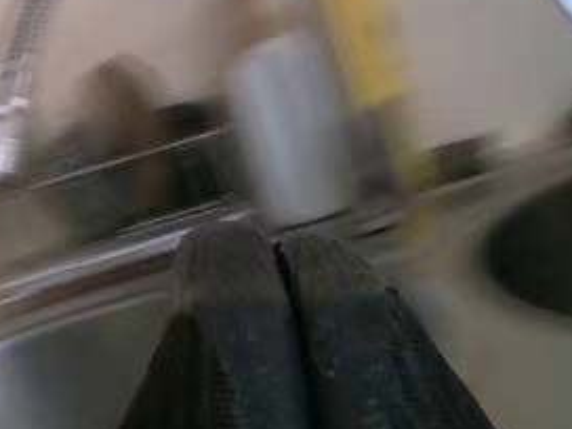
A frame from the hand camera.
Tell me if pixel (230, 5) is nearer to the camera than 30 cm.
No
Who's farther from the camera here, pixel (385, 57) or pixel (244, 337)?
pixel (385, 57)
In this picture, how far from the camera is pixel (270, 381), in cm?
6.6
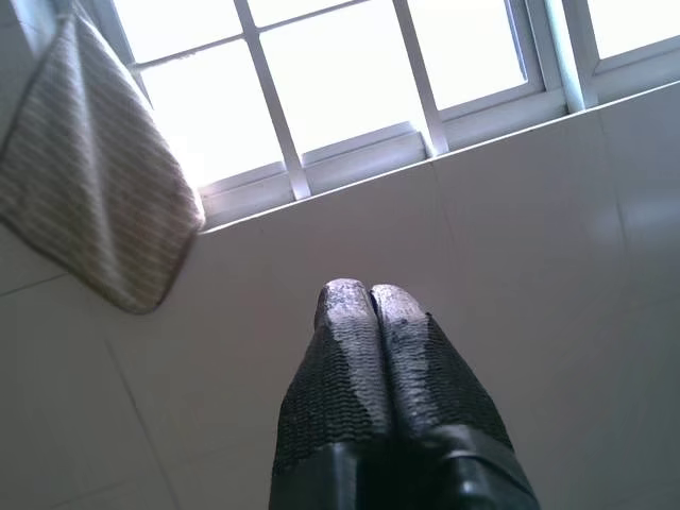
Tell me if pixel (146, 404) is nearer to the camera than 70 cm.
Yes
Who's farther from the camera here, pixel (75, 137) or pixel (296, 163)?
pixel (296, 163)
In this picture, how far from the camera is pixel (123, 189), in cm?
40.4
